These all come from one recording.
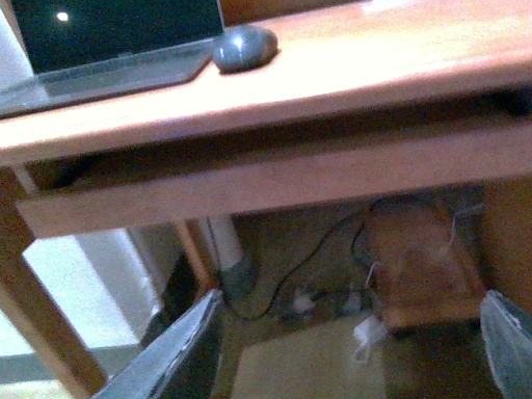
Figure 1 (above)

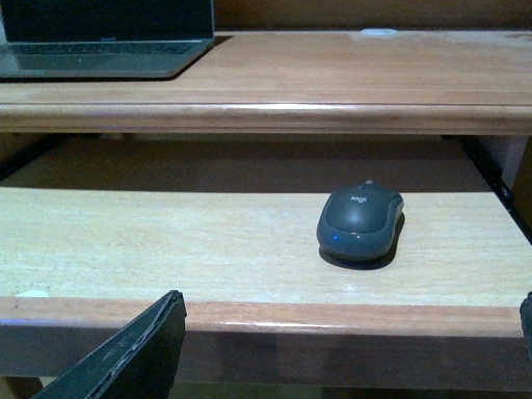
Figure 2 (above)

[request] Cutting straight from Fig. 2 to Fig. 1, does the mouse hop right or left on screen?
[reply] Left
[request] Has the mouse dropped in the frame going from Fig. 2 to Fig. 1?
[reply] No
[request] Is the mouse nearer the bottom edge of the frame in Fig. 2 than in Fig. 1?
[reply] Yes
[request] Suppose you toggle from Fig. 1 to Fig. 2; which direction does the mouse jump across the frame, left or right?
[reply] Right
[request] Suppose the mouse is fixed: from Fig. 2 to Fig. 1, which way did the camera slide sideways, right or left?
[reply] Right
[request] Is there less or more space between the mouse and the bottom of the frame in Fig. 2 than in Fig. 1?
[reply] Less
